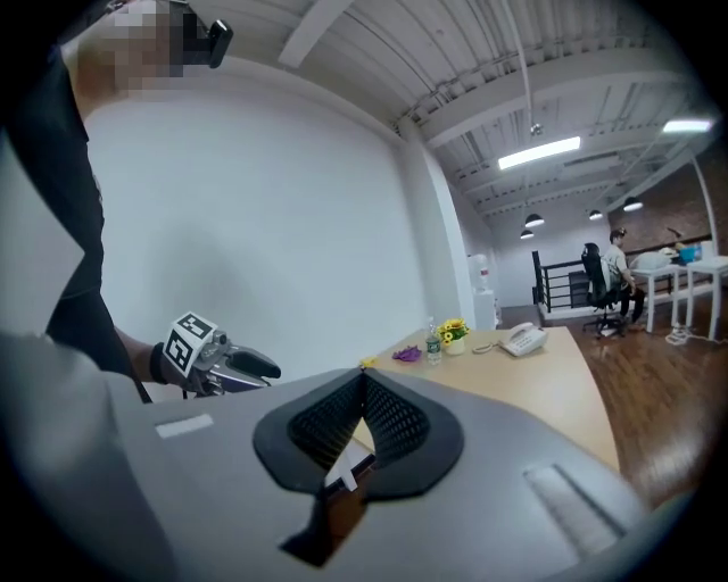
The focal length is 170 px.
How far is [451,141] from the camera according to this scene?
1863 mm

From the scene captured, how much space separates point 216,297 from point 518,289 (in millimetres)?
6122

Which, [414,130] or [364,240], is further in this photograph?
[414,130]

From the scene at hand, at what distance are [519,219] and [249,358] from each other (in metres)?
6.425

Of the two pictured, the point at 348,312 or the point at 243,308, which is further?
the point at 348,312

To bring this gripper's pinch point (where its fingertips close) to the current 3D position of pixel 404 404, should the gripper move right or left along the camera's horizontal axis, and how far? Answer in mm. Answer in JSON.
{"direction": "right", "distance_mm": 25}

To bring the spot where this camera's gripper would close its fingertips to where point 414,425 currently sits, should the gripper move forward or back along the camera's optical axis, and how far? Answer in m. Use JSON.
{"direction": "back", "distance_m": 0.045}

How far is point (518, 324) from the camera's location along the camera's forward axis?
2.565 m

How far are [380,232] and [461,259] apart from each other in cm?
94.0

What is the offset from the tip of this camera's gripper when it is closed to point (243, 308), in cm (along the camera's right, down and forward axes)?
(-44.9, 2.8, 45.6)

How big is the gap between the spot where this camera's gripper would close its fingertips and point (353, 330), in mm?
811

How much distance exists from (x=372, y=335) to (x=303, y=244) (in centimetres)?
62.7

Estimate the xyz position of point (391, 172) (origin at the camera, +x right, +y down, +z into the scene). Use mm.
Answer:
(238, -1048, 1386)

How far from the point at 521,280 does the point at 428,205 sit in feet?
15.550

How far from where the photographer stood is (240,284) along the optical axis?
0.564 meters

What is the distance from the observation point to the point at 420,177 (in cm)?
144.6

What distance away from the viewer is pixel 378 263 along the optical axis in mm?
1095

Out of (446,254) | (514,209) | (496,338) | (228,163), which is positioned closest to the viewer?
(228,163)

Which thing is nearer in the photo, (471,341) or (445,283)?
(471,341)

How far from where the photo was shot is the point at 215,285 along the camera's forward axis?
0.500 metres

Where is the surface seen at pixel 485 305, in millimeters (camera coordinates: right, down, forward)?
(1392, 211, 1763)

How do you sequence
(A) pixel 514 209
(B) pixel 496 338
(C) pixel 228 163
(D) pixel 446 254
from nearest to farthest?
1. (C) pixel 228 163
2. (B) pixel 496 338
3. (D) pixel 446 254
4. (A) pixel 514 209

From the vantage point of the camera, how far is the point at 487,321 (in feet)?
5.754

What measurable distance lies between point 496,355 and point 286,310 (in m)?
0.960

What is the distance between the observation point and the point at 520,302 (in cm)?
401.4

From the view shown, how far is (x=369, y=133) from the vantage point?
1.257 metres

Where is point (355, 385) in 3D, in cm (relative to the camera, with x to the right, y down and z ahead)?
(-0.6, 6.0, 9.6)
